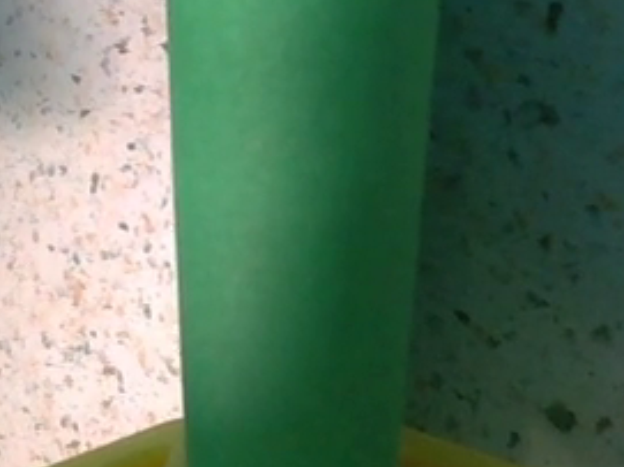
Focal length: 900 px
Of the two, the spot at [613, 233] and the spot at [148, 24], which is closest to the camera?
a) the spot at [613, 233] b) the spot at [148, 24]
a) the spot at [613, 233]
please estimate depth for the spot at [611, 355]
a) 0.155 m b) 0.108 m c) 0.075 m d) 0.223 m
b) 0.108 m
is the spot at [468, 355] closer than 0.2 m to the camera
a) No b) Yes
b) Yes
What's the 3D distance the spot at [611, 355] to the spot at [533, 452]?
0.017 m.
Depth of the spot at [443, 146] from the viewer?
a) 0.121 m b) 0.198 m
a) 0.121 m
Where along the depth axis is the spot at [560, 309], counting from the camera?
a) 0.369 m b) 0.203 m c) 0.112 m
c) 0.112 m
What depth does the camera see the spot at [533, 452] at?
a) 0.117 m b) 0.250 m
a) 0.117 m
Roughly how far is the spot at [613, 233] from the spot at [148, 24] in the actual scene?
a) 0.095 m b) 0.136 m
a) 0.095 m
